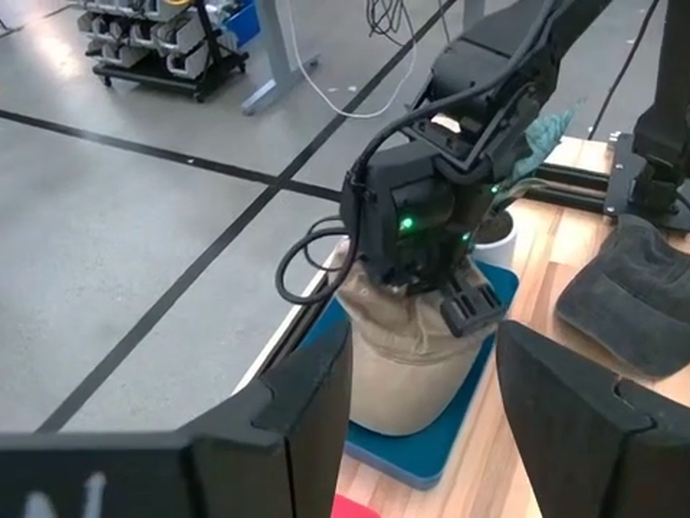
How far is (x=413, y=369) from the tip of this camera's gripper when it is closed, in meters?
0.366

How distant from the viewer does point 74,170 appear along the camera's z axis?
2781 mm

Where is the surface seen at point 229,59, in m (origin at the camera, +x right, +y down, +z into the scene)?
(-0.804, -1.400, 3.354)

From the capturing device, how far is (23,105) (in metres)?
3.469

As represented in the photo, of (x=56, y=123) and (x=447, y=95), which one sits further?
(x=56, y=123)

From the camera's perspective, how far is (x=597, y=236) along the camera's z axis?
633mm

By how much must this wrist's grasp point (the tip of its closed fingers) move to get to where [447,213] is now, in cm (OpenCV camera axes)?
(5.6, -5.3, 22.9)

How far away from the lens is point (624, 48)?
2854 mm

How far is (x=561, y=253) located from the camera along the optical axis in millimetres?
621

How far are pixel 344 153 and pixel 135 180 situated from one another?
1.142 m

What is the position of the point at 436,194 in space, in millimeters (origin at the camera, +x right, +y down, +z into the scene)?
(64, -45, 323)

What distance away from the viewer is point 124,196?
8.294ft

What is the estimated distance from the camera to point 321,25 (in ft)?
12.556

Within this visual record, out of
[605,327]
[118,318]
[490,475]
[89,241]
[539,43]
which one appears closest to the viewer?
[539,43]

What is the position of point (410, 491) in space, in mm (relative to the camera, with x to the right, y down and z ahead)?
(64, 226, 444)

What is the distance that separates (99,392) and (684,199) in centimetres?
180.1

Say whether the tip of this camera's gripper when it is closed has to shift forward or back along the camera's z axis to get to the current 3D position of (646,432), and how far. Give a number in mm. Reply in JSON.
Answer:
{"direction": "back", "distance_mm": 52}

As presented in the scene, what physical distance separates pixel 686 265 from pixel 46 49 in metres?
4.973

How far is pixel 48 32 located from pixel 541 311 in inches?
207.81

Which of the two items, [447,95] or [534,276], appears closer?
[447,95]

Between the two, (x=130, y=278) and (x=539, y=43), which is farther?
(x=130, y=278)

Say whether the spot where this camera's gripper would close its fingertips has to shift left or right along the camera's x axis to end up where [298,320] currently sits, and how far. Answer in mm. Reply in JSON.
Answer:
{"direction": "left", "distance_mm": 76}

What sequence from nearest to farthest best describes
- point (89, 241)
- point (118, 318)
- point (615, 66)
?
point (118, 318)
point (89, 241)
point (615, 66)

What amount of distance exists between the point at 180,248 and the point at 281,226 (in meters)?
0.462

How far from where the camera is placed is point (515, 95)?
11.84 inches

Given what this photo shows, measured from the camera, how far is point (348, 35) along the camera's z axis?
3643 mm

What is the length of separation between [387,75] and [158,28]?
1.441 m
